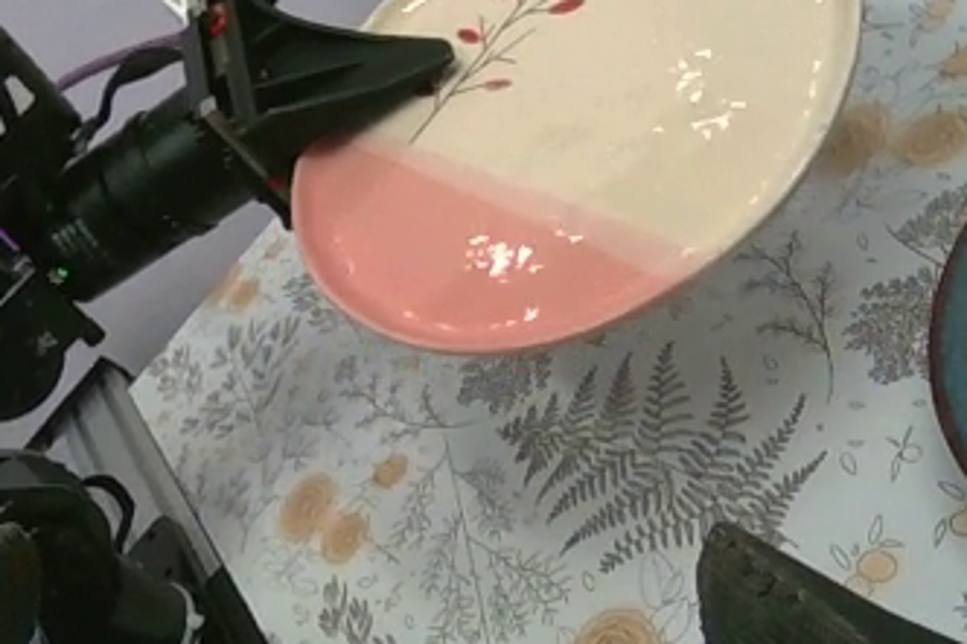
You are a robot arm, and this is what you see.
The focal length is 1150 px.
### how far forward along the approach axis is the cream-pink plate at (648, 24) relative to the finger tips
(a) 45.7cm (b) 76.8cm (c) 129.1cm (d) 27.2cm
(d)

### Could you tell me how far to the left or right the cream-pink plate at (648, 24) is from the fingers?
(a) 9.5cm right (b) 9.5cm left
(a)

